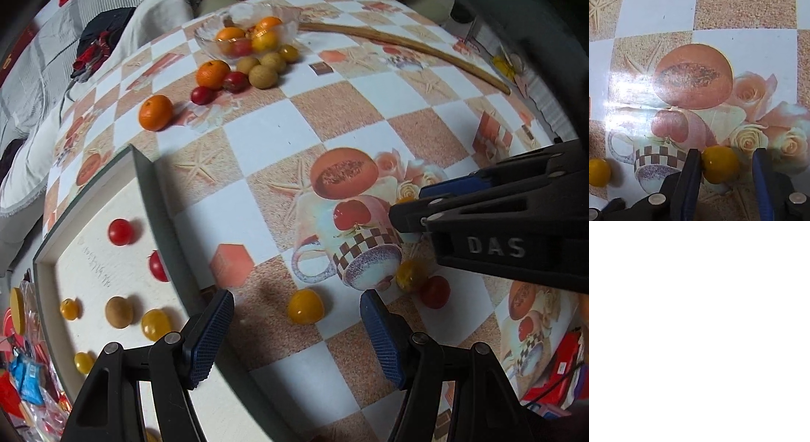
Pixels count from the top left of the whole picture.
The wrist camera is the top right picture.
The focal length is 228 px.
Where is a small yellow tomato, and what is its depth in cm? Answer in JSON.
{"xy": [720, 163], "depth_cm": 11.7}
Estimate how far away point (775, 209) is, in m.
0.071
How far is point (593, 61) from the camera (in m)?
0.159
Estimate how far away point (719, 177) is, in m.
0.117
